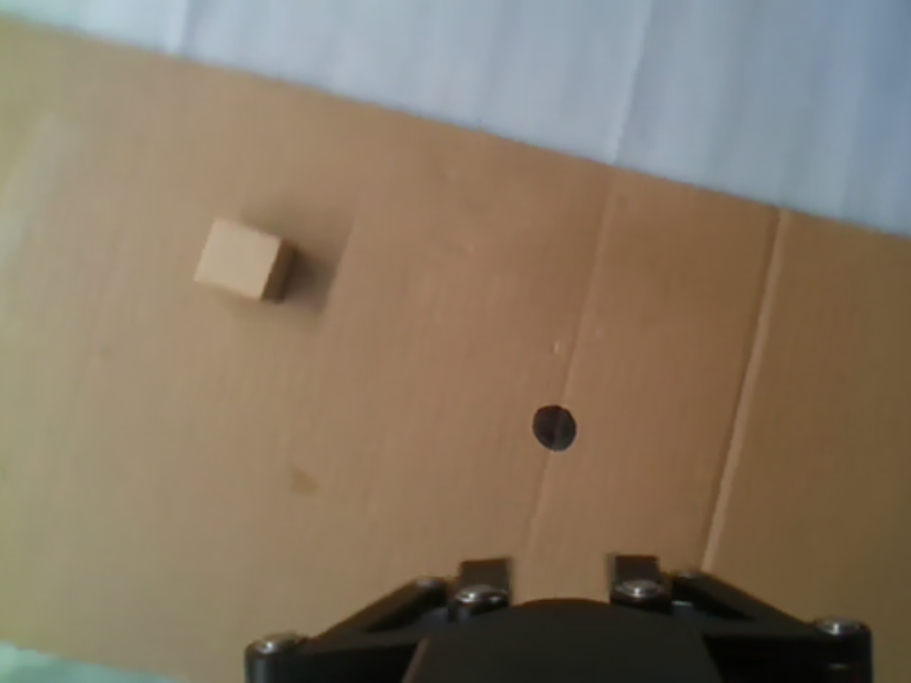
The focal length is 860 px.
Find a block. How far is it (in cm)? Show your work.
Location: (243, 260)
Endpoints: (235, 291), (256, 231)
Span in the image = √((256 − 235)² + (291 − 231)²) = 64 px
Actual span ≈ 2.8 cm
Depth = focal length × actual span ÷ span in the image = 860 × 2.8 ÷ 64 = 37.6 cm
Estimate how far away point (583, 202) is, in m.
0.420
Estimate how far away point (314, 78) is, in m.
0.416
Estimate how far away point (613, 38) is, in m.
0.428
